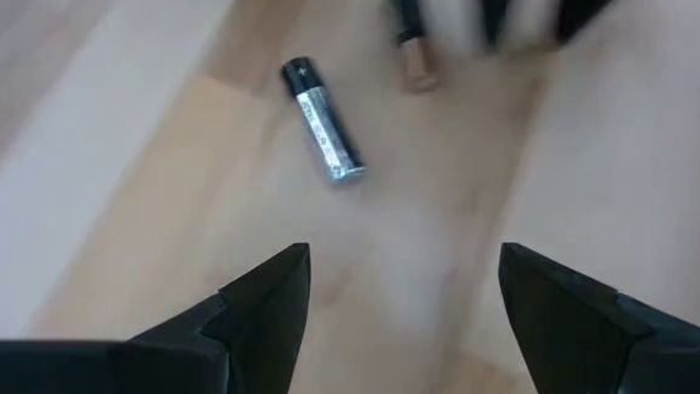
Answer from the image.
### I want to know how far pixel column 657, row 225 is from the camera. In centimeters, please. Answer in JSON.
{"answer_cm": 14.7}

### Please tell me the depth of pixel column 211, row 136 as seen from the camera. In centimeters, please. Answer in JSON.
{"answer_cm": 15.1}

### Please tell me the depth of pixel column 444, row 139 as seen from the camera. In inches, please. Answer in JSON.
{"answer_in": 6.0}

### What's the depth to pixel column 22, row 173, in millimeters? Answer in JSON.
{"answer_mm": 145}

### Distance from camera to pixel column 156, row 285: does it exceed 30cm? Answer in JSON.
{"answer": false}

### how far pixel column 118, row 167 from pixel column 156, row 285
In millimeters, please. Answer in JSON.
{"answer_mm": 46}

